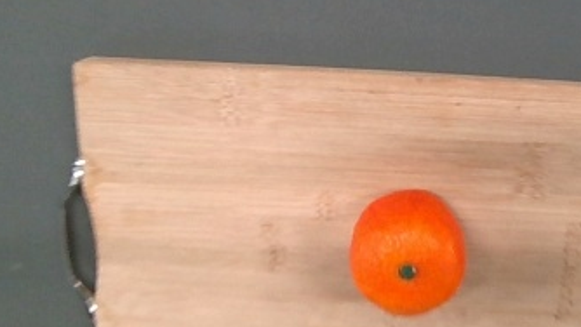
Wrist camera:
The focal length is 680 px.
The physical width of the orange comes out to 6.6 cm.
The z-distance from the camera to the orange is 36.6 cm.
